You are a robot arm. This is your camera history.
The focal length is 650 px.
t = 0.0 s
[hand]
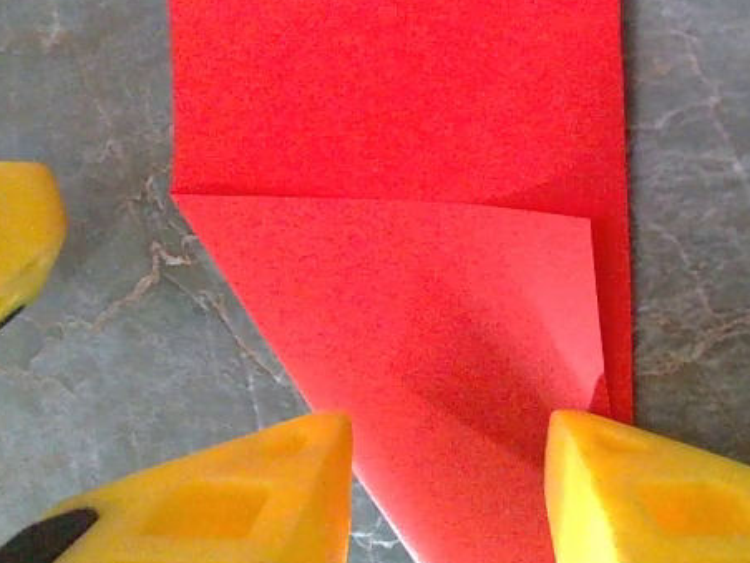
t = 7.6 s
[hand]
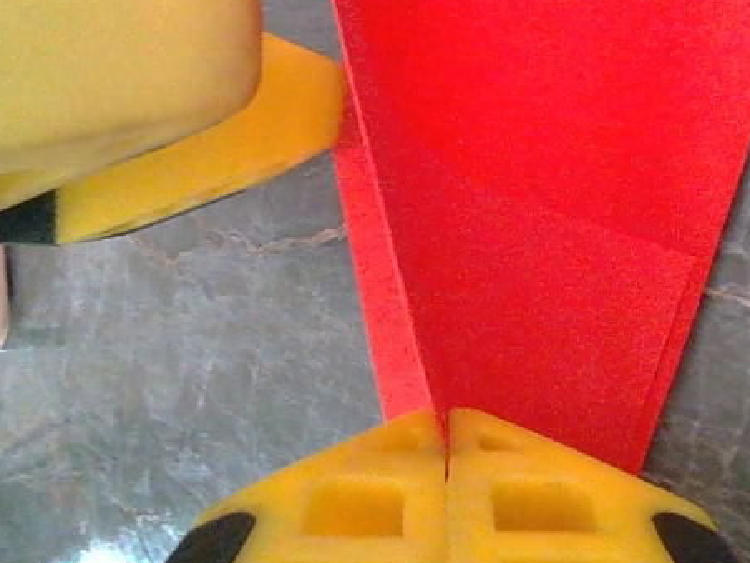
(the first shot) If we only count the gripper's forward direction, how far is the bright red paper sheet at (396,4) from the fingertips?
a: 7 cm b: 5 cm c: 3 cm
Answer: c
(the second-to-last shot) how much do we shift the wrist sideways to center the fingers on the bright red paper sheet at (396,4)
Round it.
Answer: 1 cm left
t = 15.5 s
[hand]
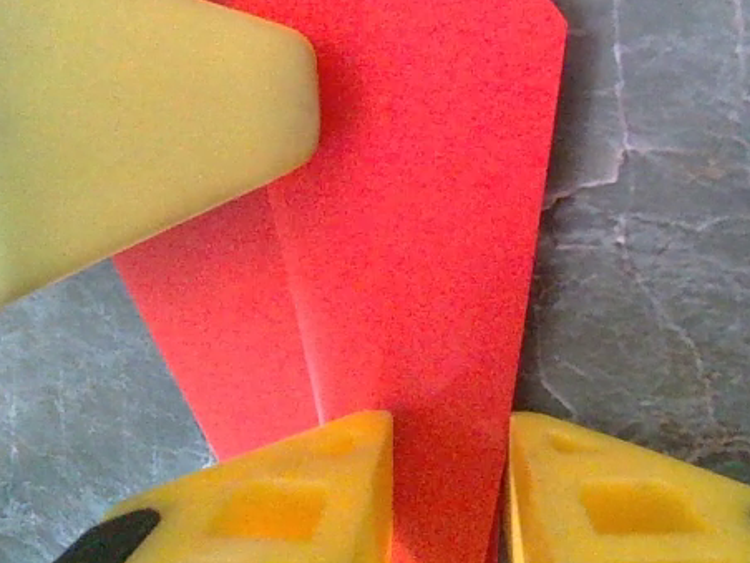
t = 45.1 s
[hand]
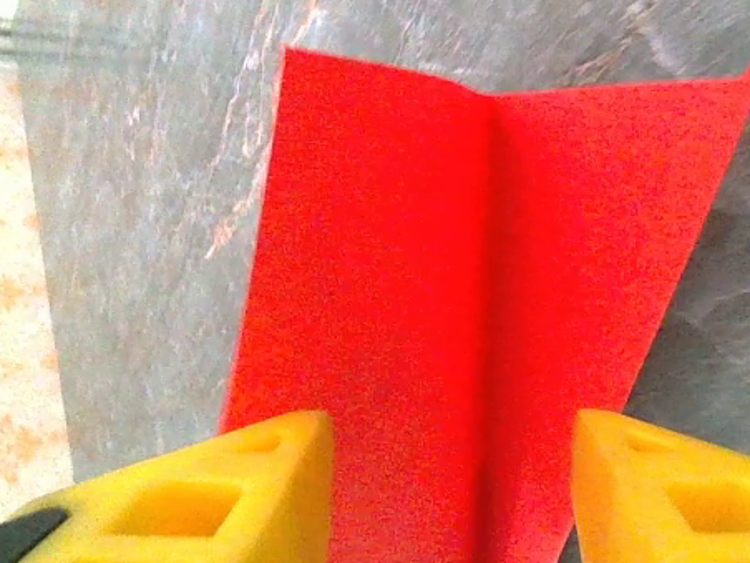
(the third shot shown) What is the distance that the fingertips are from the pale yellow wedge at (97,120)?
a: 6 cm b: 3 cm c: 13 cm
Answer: a
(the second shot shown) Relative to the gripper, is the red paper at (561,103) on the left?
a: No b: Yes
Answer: a
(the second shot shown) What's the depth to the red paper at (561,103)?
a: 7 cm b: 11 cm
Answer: b
